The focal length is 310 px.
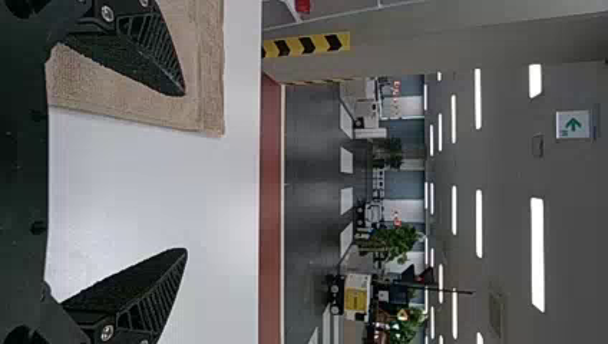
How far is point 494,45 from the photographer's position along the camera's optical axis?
2149 mm

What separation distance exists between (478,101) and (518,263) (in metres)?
3.165

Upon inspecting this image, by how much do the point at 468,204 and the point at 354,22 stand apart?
235.90 inches

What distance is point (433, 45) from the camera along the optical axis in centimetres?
215.3

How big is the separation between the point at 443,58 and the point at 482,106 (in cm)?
400.8

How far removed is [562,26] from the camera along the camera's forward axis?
1.890 metres

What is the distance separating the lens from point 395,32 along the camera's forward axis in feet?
6.718

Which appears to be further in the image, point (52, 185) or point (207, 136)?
point (207, 136)

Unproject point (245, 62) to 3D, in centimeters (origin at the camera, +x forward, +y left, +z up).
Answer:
(59.7, 12.1, 20.9)

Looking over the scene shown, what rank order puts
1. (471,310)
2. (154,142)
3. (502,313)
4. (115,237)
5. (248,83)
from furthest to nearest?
(471,310), (502,313), (248,83), (154,142), (115,237)

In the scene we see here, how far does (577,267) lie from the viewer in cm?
281.4

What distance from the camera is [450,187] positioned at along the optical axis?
870.2 centimetres

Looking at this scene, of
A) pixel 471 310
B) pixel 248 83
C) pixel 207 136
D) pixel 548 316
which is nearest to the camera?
pixel 207 136

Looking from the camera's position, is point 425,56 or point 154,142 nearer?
point 154,142

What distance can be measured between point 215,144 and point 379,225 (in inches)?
384.79

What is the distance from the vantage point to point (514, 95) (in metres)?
4.228

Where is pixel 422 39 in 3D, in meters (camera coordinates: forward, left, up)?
(2.072, -0.761, 0.880)

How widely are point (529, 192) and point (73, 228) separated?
14.949 feet

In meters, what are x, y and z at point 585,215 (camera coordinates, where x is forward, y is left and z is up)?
(2.683, -2.410, -0.391)

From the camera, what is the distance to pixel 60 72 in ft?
0.860

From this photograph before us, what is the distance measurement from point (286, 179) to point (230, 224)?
2.765 meters

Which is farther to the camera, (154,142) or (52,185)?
(154,142)

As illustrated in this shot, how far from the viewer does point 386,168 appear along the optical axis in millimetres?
12703
